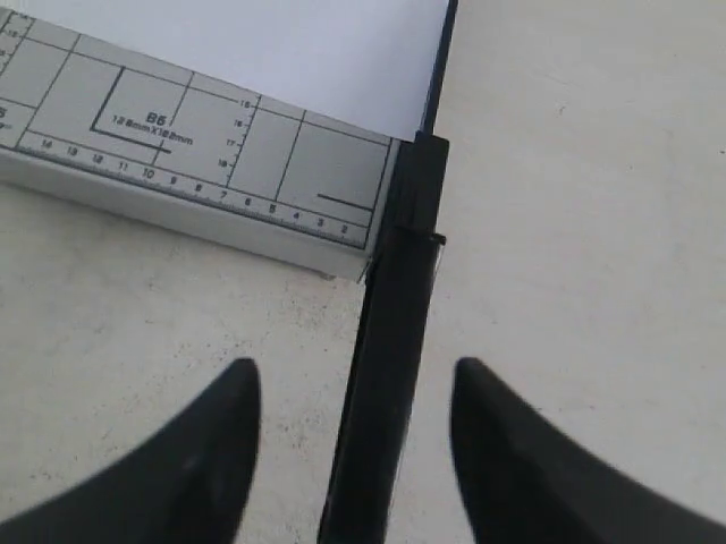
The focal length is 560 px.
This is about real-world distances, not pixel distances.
The straight-line distance between pixel 159,410 and pixel 589,279 is 20.2 centimeters.
Measured from the camera, pixel 589,279 is 27.1 centimeters away.
The scene depth at pixel 646,83 is 32.3 centimeters.
Measured from the camera, pixel 17,206 is 24.8 centimeters away.
The 3D distance between pixel 646,83 and pixel 296,430 comes to 27.1 centimeters.
From the lens, pixel 700,350 is about 26.4 centimeters away.
Pixel 296,430 appears at a camera distance of 22.8 centimeters.
